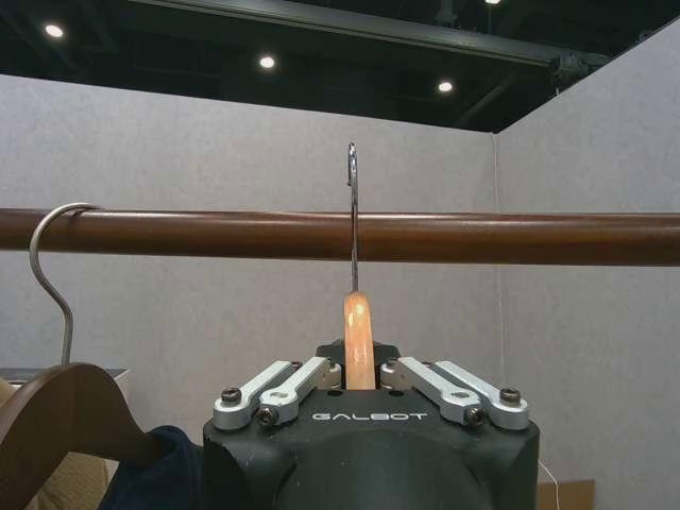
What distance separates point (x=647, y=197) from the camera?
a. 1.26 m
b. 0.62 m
a

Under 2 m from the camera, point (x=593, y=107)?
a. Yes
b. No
a

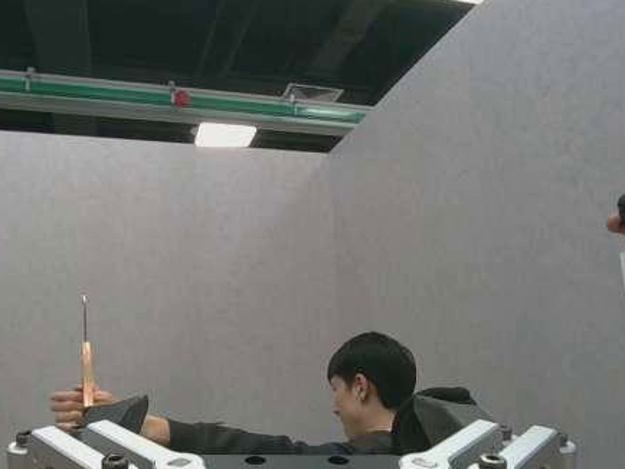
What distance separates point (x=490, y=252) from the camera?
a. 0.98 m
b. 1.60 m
b

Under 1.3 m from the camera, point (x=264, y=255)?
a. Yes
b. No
b

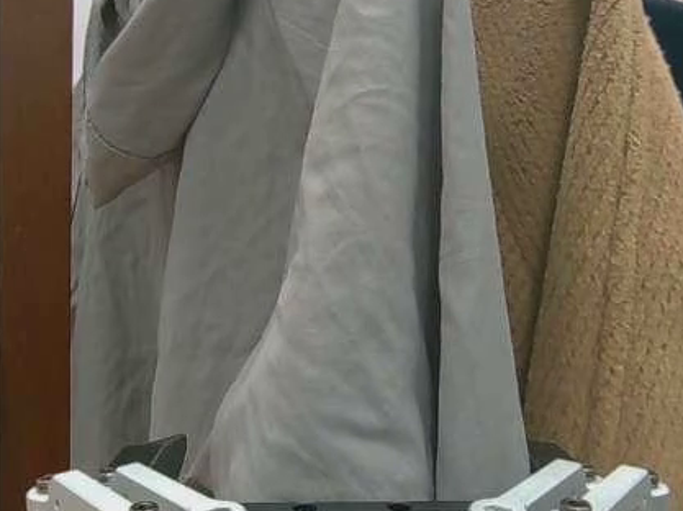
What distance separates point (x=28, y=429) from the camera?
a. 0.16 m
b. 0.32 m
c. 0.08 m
b

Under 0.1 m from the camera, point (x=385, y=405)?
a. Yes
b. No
b

